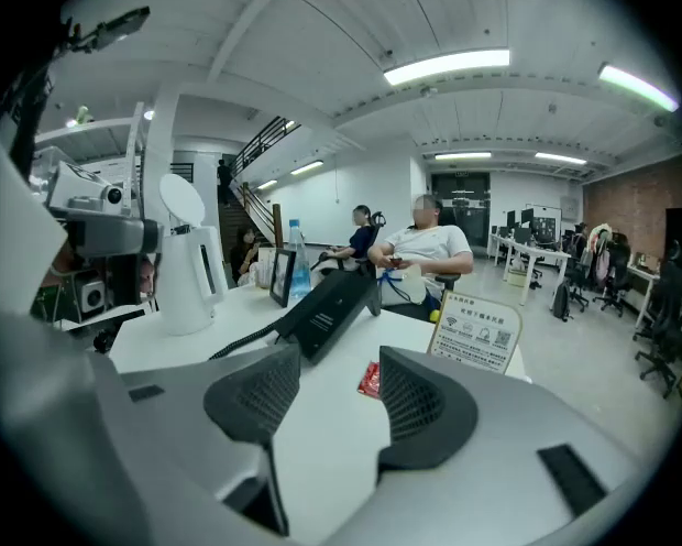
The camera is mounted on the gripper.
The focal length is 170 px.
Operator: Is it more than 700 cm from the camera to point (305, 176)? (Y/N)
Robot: N
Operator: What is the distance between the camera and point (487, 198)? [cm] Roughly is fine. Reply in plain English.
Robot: Point (487, 198) is at a depth of 359 cm.
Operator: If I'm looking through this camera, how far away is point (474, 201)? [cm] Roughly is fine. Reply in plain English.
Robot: The depth of point (474, 201) is 384 cm.
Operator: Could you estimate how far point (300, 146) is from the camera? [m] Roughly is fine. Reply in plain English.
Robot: Along the camera's viewing axis, point (300, 146) is 3.03 m out.
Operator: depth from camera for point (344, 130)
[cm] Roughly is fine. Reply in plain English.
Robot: In camera coordinates, point (344, 130) has a depth of 249 cm.
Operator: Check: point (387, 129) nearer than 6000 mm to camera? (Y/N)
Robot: Y
